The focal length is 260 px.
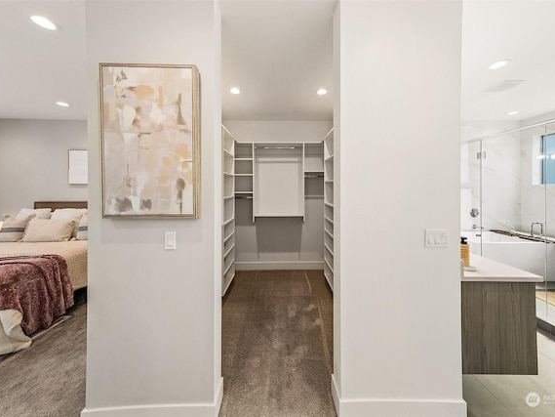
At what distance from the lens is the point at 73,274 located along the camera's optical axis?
3205mm

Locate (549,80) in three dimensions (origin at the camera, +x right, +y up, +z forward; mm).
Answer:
(3054, 1432, 2800)

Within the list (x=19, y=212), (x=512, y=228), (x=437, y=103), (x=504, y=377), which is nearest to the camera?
(x=437, y=103)

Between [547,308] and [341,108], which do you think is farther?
[547,308]

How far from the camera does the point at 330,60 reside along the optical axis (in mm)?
2459

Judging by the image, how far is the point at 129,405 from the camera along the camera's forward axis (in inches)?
63.8

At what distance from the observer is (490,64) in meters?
2.50

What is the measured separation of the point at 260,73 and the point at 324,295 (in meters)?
2.80

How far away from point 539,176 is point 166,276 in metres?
3.97

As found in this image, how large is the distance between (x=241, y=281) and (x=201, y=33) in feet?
10.8

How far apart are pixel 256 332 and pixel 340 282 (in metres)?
1.38

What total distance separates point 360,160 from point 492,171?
2947 millimetres

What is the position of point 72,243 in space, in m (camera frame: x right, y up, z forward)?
(-2.74, -0.47, 3.57)

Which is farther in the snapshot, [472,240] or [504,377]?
[472,240]

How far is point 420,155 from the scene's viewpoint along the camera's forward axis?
1571 millimetres

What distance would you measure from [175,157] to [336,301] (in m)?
1.36

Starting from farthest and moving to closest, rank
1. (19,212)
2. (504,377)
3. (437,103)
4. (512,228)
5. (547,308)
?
(19,212) > (512,228) > (547,308) > (504,377) > (437,103)

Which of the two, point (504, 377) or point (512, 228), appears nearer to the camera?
point (504, 377)

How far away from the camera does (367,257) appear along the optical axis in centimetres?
159

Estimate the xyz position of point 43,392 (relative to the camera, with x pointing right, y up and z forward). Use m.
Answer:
(-1.66, -1.31, 1.90)

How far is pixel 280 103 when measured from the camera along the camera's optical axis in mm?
3635

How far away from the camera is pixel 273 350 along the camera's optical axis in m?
2.29

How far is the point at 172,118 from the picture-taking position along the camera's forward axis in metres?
1.57
